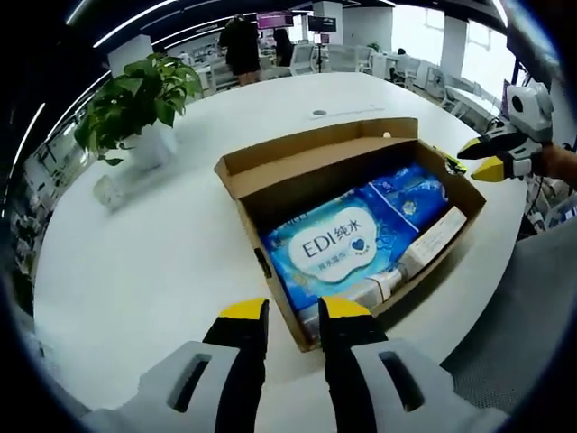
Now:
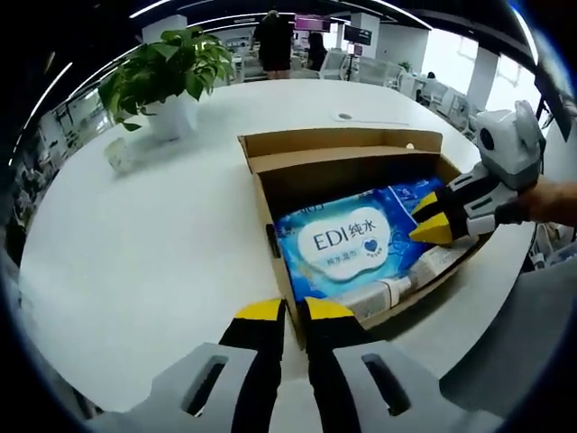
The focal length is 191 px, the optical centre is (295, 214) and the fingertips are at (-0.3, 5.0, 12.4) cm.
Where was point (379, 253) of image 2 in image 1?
[367, 250]
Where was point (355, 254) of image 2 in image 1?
[344, 255]
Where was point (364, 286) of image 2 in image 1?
[356, 284]
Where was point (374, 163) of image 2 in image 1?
[353, 162]
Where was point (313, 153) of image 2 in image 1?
[292, 161]
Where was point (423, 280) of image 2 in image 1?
[413, 270]
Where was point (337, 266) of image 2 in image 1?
[328, 270]
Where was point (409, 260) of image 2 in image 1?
[398, 252]
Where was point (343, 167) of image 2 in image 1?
[322, 173]
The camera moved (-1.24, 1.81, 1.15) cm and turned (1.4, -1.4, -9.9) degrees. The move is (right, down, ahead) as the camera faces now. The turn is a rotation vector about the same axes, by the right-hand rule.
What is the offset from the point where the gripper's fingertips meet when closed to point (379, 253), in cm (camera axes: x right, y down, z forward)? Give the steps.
Match in image 1: (367, 250)
Lens distortion: small
Without the rotation = (367, 250) rotated by (-1.4, 1.4, 9.9) degrees = (365, 268)
Parallax in y = 268 − 253 = 15 px
Pixels from centre = 268 − 214 = 54 px
Depth = (focal length × move down − pixels from centre × move ahead) ÷ parallax = (191 × 1.81 − 54 × 1.15) ÷ 15 = (345.71 − 62.1) ÷ 15 = 283.61 ÷ 15 = 18.9 cm
Right of the camera ≈ 9.0 cm
Down from the camera ≈ 4.1 cm
Offset = (right, down, depth) − fingertips = (9.0, 4.1, 18.9) − (-0.3, 5.0, 12.4) = (9.3, -0.9, 6.5) cm
Would the fingertips close on that exact spot? no
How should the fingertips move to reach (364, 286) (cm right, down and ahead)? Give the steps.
Match in image 1: (356, 284)
Lens distortion: too large to triangulate
Depth by eye ≈ 15.5 cm
Right of the camera ≈ 6.2 cm
Down from the camera ≈ 6.4 cm
Offset = (right, down, depth) − fingertips = (6.2, 6.4, 15.5) − (-0.3, 5.0, 12.4) = (6.5, 1.4, 3.1) cm
Would the fingertips close on that exact spot? no
